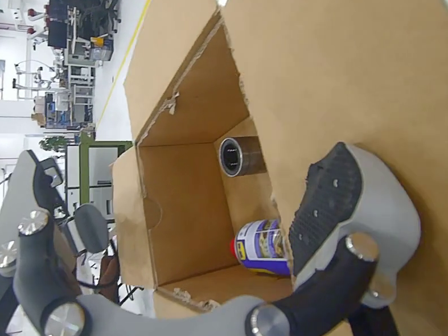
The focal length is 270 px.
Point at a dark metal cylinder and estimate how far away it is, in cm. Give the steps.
Location: (239, 156)
Edges: (238, 137), (244, 176)
Apparent span = sqrt((244 - 238)^2 + (176 - 137)^2) = 39 px
Physical span ≈ 5.2 cm
Depth = focal length * physical span / apparent span = 270 * 5.2 / 39 = 36.0 cm
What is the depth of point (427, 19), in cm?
8.9
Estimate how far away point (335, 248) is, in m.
0.07
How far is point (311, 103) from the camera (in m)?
0.14
